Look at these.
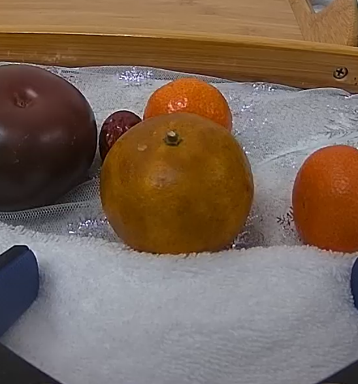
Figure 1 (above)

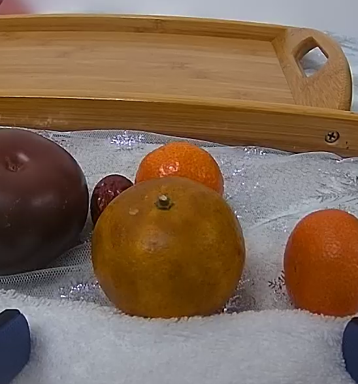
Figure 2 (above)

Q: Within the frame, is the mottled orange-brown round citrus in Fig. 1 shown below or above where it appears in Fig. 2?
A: Above
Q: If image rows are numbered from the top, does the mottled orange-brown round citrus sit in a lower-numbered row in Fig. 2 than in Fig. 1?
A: No
